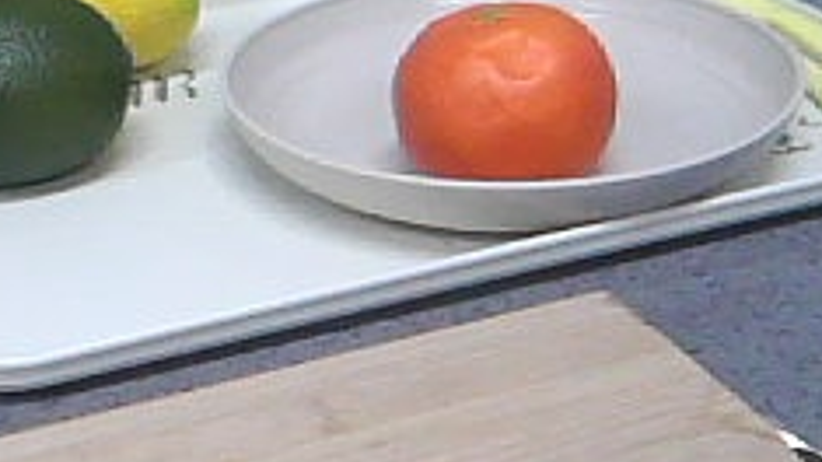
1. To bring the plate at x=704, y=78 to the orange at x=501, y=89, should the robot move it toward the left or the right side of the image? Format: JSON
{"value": "left"}
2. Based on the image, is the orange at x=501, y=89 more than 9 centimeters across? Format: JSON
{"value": false}
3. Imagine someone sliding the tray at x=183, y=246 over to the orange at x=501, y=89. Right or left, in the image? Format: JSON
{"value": "right"}
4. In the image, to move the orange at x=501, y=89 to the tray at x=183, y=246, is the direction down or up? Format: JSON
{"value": "down"}
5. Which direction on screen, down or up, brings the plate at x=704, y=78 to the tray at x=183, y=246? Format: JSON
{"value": "down"}
